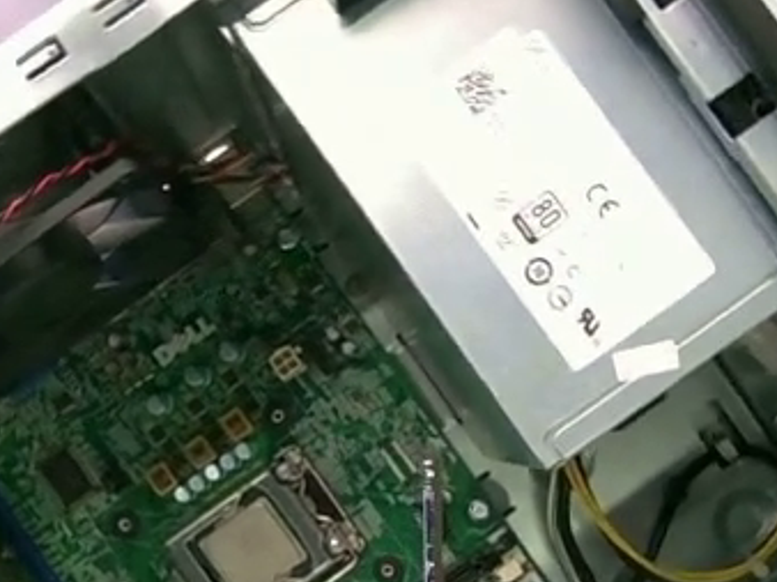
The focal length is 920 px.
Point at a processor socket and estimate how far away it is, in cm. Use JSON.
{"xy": [279, 539], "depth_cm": 35.7}
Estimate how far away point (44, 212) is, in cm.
22.2
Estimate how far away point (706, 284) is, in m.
0.220
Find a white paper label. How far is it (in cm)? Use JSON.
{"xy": [529, 159], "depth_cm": 22.1}
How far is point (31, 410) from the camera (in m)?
0.364
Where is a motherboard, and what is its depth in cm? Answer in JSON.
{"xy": [125, 580], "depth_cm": 36.3}
